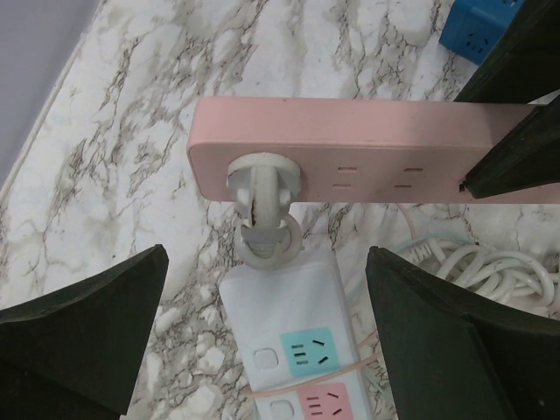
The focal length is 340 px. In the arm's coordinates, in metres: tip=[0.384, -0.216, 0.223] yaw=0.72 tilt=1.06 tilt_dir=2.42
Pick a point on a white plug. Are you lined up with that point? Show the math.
White plug: at (263, 179)
Spot straight below the gripper: (269, 257)
Offset right in the image ≈ 0.005 m
Offset up in the image ≈ 0.027 m
Image right, in the arm's axes = (cos(yaw), sin(yaw)) = (cos(0.72), sin(0.72)) = (0.752, 0.659)
Image up, in the arm's axes = (-sin(yaw), cos(yaw)) = (-0.659, 0.752)
Move = offset right * image right + offset up * image up = 0.005 * (0.752, 0.659) + 0.027 * (-0.659, 0.752) = (-0.014, 0.024) m
New position = tip + move = (0.384, -0.216) + (-0.014, 0.024) = (0.370, -0.192) m
Length of the move = sqrt((-0.014)^2 + 0.024^2) = 0.028 m
Lined up (within 0.02 m)? 0.028 >= 0.02, so no
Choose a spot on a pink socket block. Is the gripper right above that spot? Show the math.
Pink socket block: at (325, 402)
Spot straight below the gripper: (269, 257)
Offset right in the image ≈ 0.012 m
Offset up in the image ≈ -0.094 m
Image right, in the arm's axes = (cos(yaw), sin(yaw)) = (cos(0.72), sin(0.72)) = (0.752, 0.659)
Image up, in the arm's axes = (-sin(yaw), cos(yaw)) = (-0.659, 0.752)
Move = offset right * image right + offset up * image up = 0.012 * (0.752, 0.659) + (-0.094) * (-0.659, 0.752) = (0.071, -0.063) m
New position = tip + move = (0.384, -0.216) + (0.071, -0.063) = (0.455, -0.279) m
Length of the move = sqrt(0.071^2 + (-0.063)^2) = 0.095 m
Lined up (within 0.02 m)? 0.095 >= 0.02, so no
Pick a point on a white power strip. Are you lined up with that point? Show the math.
White power strip: at (286, 311)
Spot straight below the gripper: (269, 257)
Offset right in the image ≈ -0.009 m (measured in the arm's xy plane; from this camera angle, the point appears right of the landing spot)
Offset up in the image ≈ -0.031 m
Image right, in the arm's axes = (cos(yaw), sin(yaw)) = (cos(0.72), sin(0.72)) = (0.752, 0.659)
Image up, in the arm's axes = (-sin(yaw), cos(yaw)) = (-0.659, 0.752)
Move = offset right * image right + offset up * image up = -0.009 * (0.752, 0.659) + (-0.031) * (-0.659, 0.752) = (0.014, -0.029) m
New position = tip + move = (0.384, -0.216) + (0.014, -0.029) = (0.398, -0.245) m
Length of the move = sqrt(0.014^2 + (-0.029)^2) = 0.032 m
Lined up (within 0.02 m)? 0.032 >= 0.02, so no
